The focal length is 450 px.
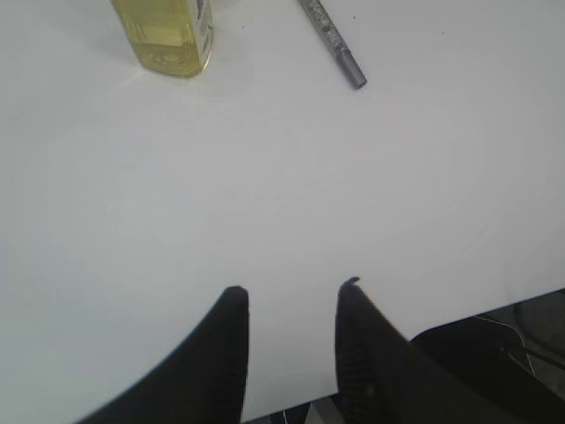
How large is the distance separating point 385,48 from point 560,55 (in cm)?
16.4

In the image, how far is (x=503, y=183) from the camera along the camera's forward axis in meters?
0.385

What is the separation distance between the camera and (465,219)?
0.376 meters

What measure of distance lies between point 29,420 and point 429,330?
29.8 cm

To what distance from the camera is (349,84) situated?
0.393 meters

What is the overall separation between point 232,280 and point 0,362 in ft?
0.565

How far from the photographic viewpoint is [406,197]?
37.6cm

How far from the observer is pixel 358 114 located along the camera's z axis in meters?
0.388

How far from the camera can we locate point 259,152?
0.374 meters

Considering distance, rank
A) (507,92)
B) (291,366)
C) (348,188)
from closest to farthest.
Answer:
1. (291,366)
2. (348,188)
3. (507,92)

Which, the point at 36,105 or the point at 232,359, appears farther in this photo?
the point at 36,105

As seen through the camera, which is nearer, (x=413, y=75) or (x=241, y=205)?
(x=241, y=205)

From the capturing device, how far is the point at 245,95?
1.259ft

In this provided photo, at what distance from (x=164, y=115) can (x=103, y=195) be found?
0.268 feet

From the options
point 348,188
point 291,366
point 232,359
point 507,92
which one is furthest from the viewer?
point 507,92

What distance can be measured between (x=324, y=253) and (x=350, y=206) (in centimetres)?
4.5

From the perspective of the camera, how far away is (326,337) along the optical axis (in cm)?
34.9

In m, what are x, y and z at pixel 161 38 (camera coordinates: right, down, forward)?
(-0.089, -0.128, 0.330)

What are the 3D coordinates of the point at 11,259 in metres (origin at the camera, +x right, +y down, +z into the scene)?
(-0.202, 0.035, 0.342)

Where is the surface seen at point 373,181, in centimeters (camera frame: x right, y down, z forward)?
(7.6, -2.6, 37.7)

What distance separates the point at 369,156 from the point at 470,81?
119mm

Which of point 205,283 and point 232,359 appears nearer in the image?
point 232,359

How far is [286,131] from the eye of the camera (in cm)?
38.0
